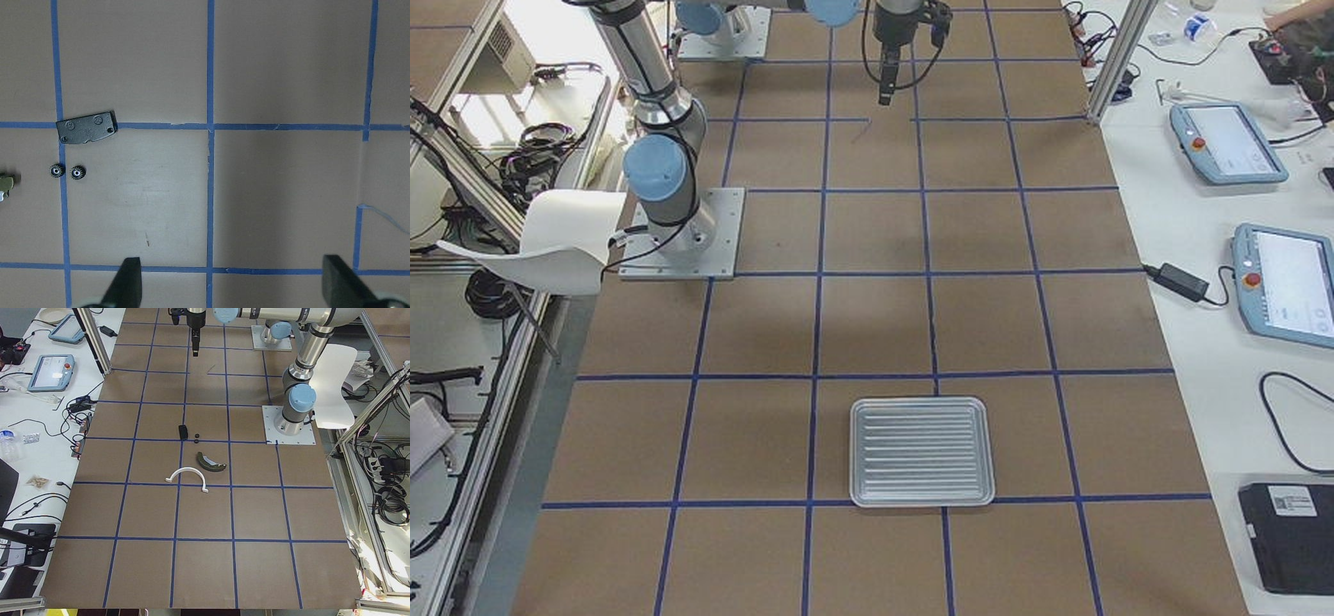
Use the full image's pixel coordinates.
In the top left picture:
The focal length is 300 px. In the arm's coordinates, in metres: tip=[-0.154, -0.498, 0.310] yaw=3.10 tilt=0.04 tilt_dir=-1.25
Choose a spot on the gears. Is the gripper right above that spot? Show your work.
Gears: pixel (57, 170)
Where the gripper would land: (219, 176)
Error right in the image ≈ -0.260 m
Error up in the image ≈ 0.014 m
Image right, in the arm's axes = (cos(yaw), sin(yaw)) = (cos(3.10), sin(3.10)) = (-0.999, 0.042)
Image up, in the arm's axes = (-sin(yaw), cos(yaw)) = (-0.042, -0.999)
Move = error right × image right + error up × image up = -0.260 × (-0.999, 0.042) + 0.014 × (-0.042, -0.999) = (0.259, -0.025) m
Goal = tip + move = (-0.154, -0.498) + (0.259, -0.025) = (0.105, -0.523) m
Length of the move = √(0.259² + (-0.025)²) = 0.260 m
Lined up (within 0.02 m)? 0.260 ≥ 0.02, so no
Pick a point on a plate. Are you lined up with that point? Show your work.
Plate: pixel (88, 128)
Where the gripper would land: (219, 176)
Error right in the image ≈ -0.203 m
Error up in the image ≈ 0.080 m
Image right, in the arm's axes = (cos(yaw), sin(yaw)) = (cos(3.10), sin(3.10)) = (-0.999, 0.042)
Image up, in the arm's axes = (-sin(yaw), cos(yaw)) = (-0.042, -0.999)
Move = error right × image right + error up × image up = -0.203 × (-0.999, 0.042) + 0.080 × (-0.042, -0.999) = (0.199, -0.088) m
Goal = tip + move = (-0.154, -0.498) + (0.199, -0.088) = (0.045, -0.586) m
Length of the move = √(0.199² + (-0.088)²) = 0.218 m
Lined up (within 0.02 m)? 0.218 ≥ 0.02, so no
